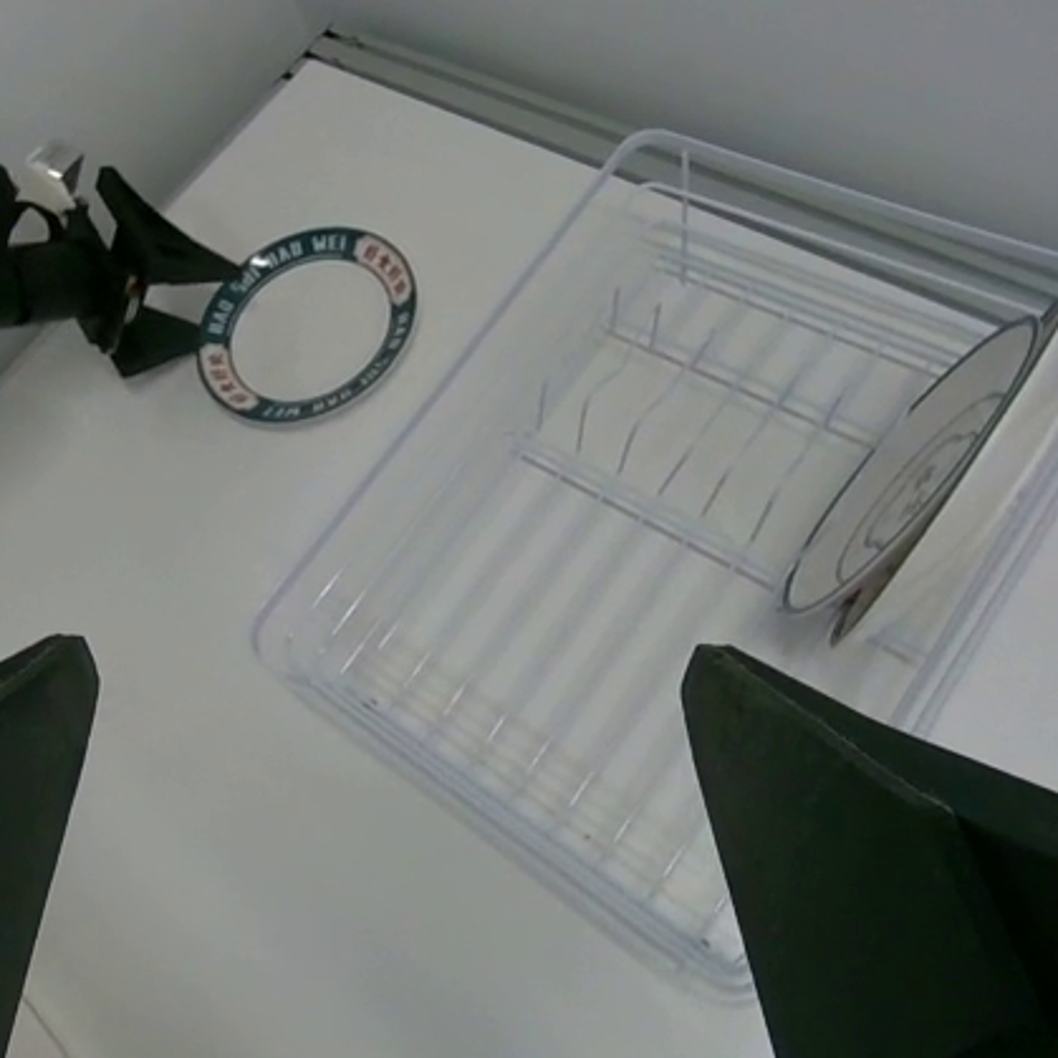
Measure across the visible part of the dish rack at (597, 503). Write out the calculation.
Physical span ≈ 37.7 cm
Opposite edges: (475, 333), (963, 663)
Span in pixels = √((963 − 475)² + (663 − 333)²) = 589 px
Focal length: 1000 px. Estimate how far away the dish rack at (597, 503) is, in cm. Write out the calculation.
Depth = focal length × physical span ÷ span in pixels = 1000 × 37.7 ÷ 589 = 64.0 cm
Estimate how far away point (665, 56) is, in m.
0.714
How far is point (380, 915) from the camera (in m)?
0.565
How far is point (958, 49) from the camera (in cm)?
56.1
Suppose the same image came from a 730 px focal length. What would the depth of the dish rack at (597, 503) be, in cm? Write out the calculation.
Depth = focal length × physical span ÷ span in pixels = 730 × 37.7 ÷ 589 = 46.7 cm
